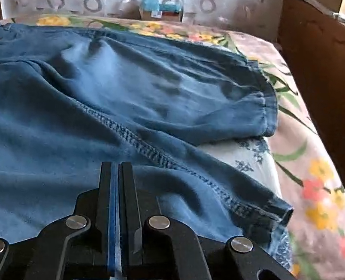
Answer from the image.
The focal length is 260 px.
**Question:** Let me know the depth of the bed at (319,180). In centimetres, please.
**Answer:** Roughly 62.9 cm

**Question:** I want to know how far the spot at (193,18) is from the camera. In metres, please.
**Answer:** Roughly 2.012 m

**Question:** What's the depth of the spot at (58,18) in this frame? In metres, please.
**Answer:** Roughly 1.327 m

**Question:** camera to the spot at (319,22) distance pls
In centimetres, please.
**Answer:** Roughly 146.3 cm

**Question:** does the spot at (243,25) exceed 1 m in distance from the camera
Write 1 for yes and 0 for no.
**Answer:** 1

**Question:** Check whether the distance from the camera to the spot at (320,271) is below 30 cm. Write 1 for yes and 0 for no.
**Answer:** 0

